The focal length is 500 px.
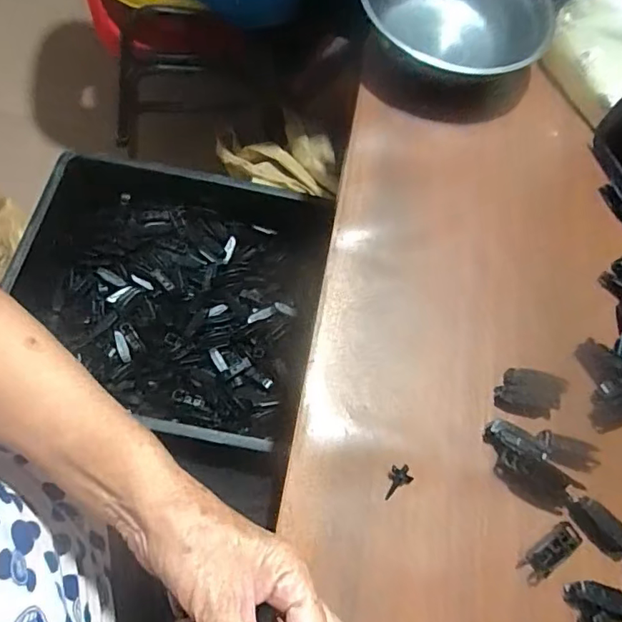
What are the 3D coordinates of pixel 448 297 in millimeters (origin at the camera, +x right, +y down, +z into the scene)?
(125, -12, 464)

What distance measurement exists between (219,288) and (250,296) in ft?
0.174

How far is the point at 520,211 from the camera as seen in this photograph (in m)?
0.520

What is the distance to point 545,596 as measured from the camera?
370 millimetres

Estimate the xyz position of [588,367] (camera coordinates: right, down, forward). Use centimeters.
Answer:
(24.1, 5.0, 44.3)

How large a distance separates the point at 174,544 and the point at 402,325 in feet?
0.886

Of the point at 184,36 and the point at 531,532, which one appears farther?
the point at 184,36

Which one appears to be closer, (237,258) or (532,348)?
(532,348)

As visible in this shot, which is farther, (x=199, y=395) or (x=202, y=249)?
(x=202, y=249)

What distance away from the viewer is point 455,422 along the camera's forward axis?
41.1 cm

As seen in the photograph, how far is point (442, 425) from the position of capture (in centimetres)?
40.9

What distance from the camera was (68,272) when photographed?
0.861 m

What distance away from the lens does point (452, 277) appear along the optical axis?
0.475 meters

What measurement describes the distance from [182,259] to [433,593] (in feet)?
2.180

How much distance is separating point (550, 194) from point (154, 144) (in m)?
0.815

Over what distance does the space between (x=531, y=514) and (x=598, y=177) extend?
36.0cm

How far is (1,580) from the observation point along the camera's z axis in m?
0.276

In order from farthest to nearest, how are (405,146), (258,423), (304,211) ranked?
(304,211)
(258,423)
(405,146)

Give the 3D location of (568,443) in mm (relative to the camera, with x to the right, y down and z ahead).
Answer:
(206, 107, 408)

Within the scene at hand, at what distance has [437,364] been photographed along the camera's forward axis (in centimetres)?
43.4

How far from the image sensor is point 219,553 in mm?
240

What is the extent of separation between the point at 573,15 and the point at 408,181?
10.66 inches

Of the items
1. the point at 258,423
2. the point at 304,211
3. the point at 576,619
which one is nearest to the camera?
the point at 576,619
